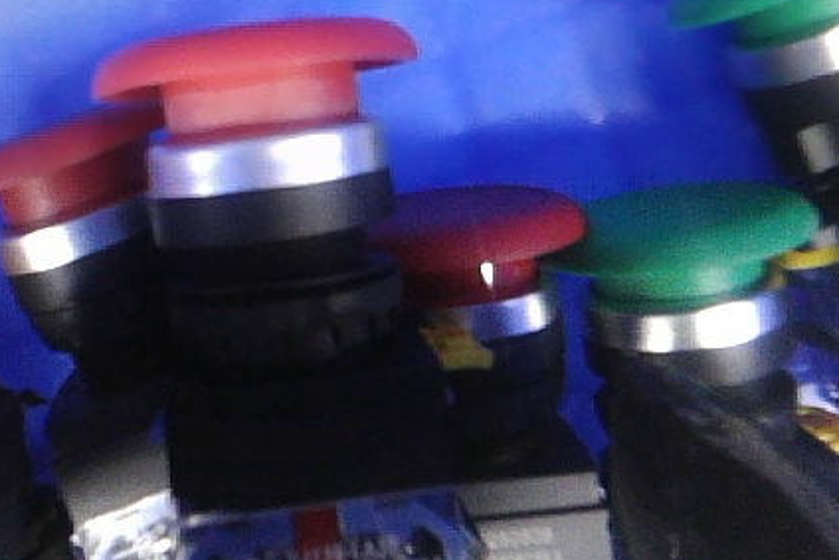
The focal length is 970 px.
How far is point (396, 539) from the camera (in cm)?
10.5
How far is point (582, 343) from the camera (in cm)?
14.6
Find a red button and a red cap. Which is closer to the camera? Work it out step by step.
Red button: pixel (56, 175), depth ≈ 12.5 cm
Red cap: pixel (276, 72), depth ≈ 10.4 cm
Depths: 10.4 < 12.5
Answer: red cap
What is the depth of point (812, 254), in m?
0.14
